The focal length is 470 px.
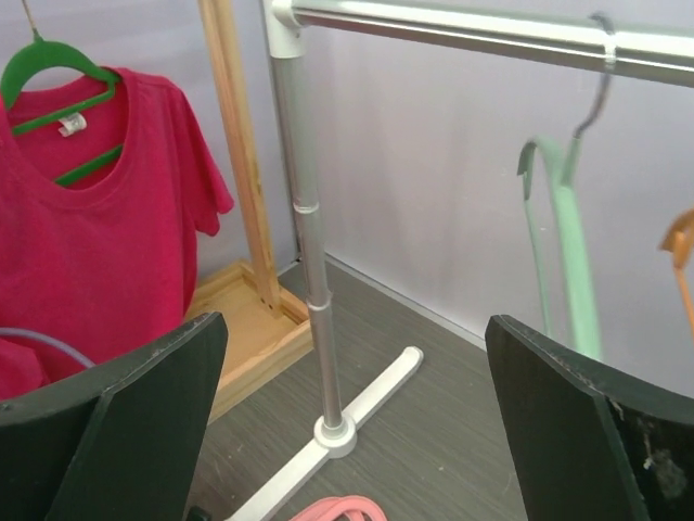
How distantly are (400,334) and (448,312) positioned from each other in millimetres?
98

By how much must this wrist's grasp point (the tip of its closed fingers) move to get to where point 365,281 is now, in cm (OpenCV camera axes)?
(3.5, 2.1, 75.3)

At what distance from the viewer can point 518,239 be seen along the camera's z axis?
64.5cm

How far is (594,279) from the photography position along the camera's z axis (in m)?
0.591

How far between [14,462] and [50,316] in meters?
0.511

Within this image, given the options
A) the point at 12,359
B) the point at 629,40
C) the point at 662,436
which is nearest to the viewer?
the point at 662,436

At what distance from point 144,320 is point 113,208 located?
0.163 m

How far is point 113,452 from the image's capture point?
0.085m

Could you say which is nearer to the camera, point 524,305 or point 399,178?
point 524,305

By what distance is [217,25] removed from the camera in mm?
550

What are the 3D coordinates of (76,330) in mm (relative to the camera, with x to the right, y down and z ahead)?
(-302, 78, 529)

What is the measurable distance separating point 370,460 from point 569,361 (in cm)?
57.1

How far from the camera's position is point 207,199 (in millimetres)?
741

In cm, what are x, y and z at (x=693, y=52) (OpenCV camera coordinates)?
(13.2, -7.9, 17.4)

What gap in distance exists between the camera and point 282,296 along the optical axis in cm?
81.1

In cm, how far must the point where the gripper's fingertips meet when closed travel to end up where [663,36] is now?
16.8

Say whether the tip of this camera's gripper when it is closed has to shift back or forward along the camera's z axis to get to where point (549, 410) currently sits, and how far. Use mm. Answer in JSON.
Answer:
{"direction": "back", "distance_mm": 50}

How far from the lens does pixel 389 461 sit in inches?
24.10

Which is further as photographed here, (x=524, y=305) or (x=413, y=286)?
(x=413, y=286)

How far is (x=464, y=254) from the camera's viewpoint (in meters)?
0.727

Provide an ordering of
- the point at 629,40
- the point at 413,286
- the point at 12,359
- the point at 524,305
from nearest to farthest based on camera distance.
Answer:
the point at 629,40
the point at 12,359
the point at 524,305
the point at 413,286

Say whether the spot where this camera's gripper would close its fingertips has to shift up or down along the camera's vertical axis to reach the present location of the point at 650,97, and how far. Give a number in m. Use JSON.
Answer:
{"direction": "up", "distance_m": 0.183}

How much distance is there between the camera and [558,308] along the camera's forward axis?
25.66 inches

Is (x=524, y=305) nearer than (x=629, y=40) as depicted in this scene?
No

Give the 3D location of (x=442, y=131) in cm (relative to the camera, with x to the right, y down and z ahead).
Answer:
(13.4, -17.9, 65.0)

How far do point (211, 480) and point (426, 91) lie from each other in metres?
0.589

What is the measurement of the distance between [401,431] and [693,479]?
2.056 feet
